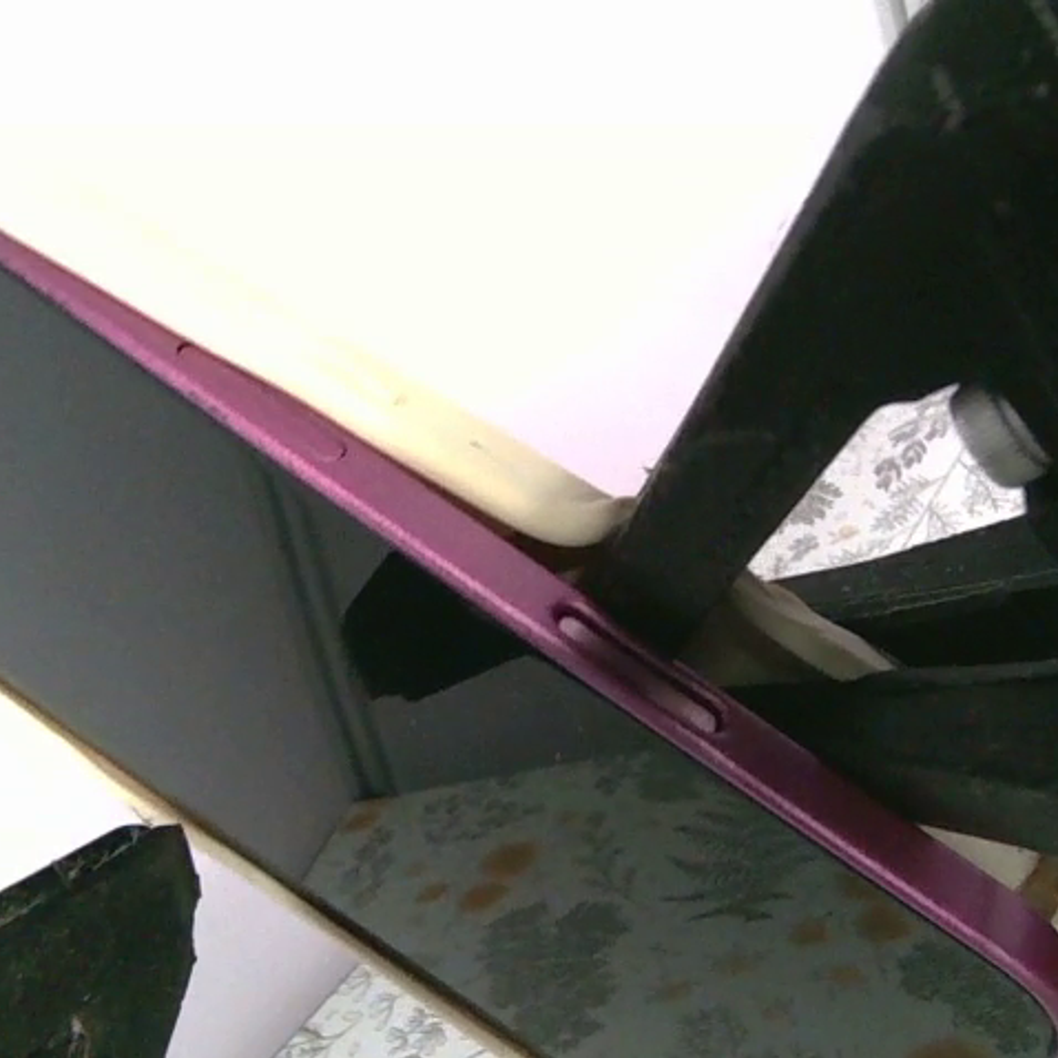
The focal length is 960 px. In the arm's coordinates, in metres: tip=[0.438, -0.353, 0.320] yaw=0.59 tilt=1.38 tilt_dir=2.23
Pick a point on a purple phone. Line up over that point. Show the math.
Purple phone: at (583, 846)
Going straight down, the gripper lands at: (642, 875)
Gap right in the picture ≈ -0.003 m
Gap up in the picture ≈ -0.002 m
Picture right, in the arm's axes = (cos(yaw), sin(yaw)) = (cos(0.59), sin(0.59)) = (0.831, 0.556)
Picture up, in the arm's axes = (-sin(yaw), cos(yaw)) = (-0.556, 0.831)
Move = gap right × picture right + gap up × picture up = -0.003 × (0.831, 0.556) + (-0.002) × (-0.556, 0.831) = (-0.001, -0.003) m
New position = tip + move = (0.438, -0.353) + (-0.001, -0.003) = (0.437, -0.356) m
Distance to move = √((-0.001)² + (-0.003)²) = 0.003 m
Lined up before moving (within 0.02 m)? 0.003 < 0.02, so yes
